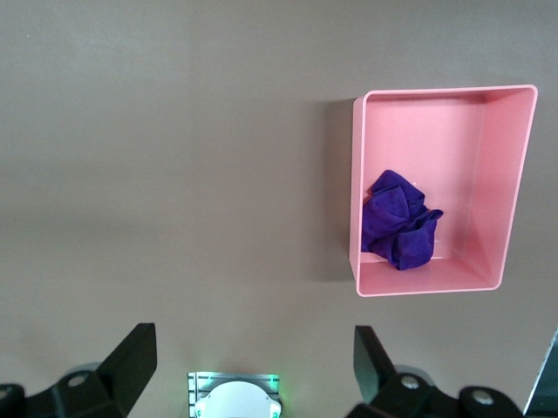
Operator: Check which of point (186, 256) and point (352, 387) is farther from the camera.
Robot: Point (352, 387).
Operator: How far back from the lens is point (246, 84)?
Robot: Approximately 53.9cm.
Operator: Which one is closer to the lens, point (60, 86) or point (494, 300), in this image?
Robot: Point (60, 86).
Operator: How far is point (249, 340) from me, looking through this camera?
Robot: Approximately 70.2cm.
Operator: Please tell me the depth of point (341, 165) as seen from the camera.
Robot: Approximately 58.9cm.
